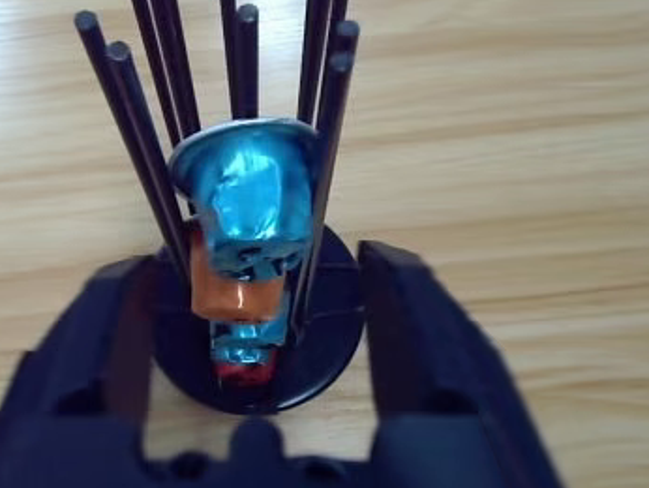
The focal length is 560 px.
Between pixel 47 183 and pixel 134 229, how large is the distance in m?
0.057

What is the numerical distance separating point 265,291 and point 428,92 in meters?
0.236

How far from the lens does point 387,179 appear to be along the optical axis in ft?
1.035

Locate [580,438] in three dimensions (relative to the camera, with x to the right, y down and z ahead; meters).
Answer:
(0.119, 0.091, 0.271)

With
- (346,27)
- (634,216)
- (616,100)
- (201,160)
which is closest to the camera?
(346,27)

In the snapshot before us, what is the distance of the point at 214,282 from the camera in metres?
0.136

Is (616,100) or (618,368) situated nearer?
(618,368)

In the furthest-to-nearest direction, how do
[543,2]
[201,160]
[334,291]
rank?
[543,2]
[334,291]
[201,160]

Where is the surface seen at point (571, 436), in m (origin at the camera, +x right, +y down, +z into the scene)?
(0.115, 0.090, 0.270)

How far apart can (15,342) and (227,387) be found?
0.358 feet

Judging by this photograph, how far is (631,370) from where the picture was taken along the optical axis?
0.286 metres

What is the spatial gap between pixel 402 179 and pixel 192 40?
0.499 feet

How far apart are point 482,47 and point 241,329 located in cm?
26.5

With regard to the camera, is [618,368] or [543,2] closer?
[618,368]

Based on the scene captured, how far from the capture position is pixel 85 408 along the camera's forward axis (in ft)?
0.217

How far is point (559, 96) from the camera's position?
1.142ft

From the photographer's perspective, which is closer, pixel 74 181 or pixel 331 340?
pixel 331 340

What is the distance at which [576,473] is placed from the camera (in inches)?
10.39

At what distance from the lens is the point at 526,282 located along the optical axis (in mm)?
299

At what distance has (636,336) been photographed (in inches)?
11.57

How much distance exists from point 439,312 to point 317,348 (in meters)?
0.180

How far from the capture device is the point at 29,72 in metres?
0.320

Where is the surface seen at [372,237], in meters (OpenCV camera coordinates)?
(0.025, -0.003, 0.301)
